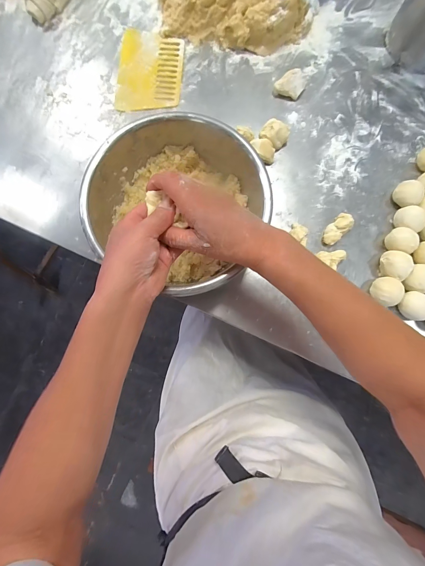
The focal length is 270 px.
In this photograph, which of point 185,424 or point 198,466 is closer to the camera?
point 198,466

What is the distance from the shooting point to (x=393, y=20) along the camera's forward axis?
0.507 meters

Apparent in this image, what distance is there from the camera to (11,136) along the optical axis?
0.491 m

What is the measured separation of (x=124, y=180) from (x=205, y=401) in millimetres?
410

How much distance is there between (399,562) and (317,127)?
57.5 centimetres

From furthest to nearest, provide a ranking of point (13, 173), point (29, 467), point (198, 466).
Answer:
point (13, 173) > point (198, 466) > point (29, 467)

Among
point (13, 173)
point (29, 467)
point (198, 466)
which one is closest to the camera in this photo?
point (29, 467)

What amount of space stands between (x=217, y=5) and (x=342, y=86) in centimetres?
26.7

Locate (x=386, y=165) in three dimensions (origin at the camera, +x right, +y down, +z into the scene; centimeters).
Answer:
(30.9, -20.8, 47.8)

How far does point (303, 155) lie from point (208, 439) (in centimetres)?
52.2

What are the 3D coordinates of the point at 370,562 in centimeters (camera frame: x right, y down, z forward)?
(11.4, 20.3, 19.5)

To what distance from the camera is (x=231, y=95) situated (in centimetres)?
50.2

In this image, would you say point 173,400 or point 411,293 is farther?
point 173,400

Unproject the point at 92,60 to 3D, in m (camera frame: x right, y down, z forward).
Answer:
(-0.228, -0.424, 0.511)

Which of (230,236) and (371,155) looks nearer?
(230,236)

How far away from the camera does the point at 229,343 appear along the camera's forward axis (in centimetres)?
59.0

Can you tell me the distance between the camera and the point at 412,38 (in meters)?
0.478

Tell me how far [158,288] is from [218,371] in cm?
31.2

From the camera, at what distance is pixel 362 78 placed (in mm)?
506

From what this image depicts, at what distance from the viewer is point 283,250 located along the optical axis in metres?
0.291

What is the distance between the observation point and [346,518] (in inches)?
10.81

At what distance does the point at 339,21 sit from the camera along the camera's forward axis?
0.523 m

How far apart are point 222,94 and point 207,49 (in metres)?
0.099
